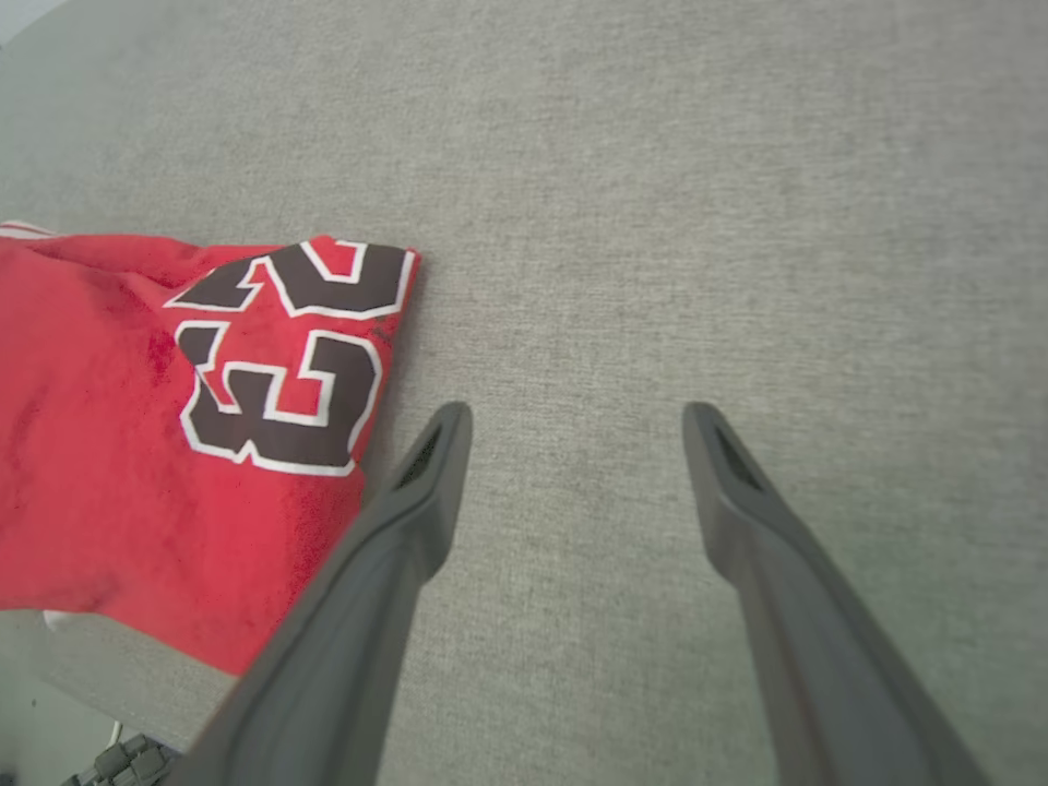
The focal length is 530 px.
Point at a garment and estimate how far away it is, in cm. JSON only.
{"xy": [129, 380], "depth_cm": 17.5}
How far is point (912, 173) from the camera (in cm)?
14.5
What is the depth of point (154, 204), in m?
0.24
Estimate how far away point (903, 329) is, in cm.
13.5
